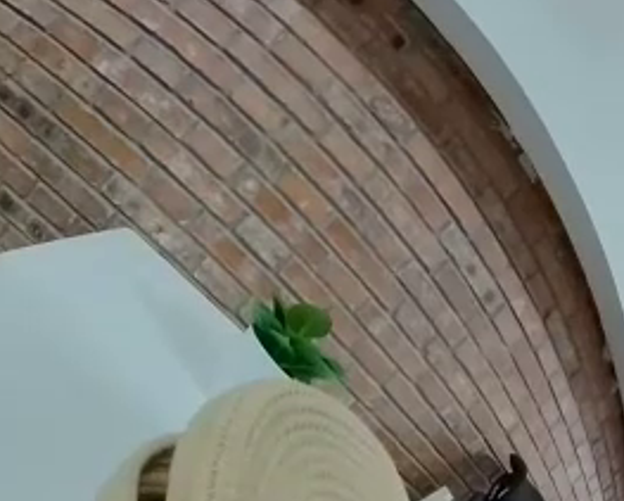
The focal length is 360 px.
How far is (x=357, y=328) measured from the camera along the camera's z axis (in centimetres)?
77.1

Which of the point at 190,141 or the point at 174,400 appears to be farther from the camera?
the point at 190,141

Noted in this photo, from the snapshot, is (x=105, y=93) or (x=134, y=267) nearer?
(x=134, y=267)

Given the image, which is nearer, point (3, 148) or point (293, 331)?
point (293, 331)

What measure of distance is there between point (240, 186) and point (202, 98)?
178 millimetres

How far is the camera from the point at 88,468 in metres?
0.175

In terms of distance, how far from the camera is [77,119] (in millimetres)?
597

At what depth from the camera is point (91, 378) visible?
9.78 inches

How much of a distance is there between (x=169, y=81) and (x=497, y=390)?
1.019 metres

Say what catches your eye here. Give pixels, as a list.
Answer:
- box [124,492]

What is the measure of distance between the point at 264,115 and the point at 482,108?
0.444 meters

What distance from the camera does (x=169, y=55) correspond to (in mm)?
621

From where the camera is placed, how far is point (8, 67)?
0.549m

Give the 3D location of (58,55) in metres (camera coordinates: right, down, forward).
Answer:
(-0.457, -0.413, 0.573)

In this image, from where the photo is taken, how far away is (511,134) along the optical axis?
0.768 m

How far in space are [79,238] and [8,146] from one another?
14.71 inches

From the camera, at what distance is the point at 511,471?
33.45 inches

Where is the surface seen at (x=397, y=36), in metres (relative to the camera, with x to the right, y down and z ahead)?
(0.178, -0.415, 0.699)
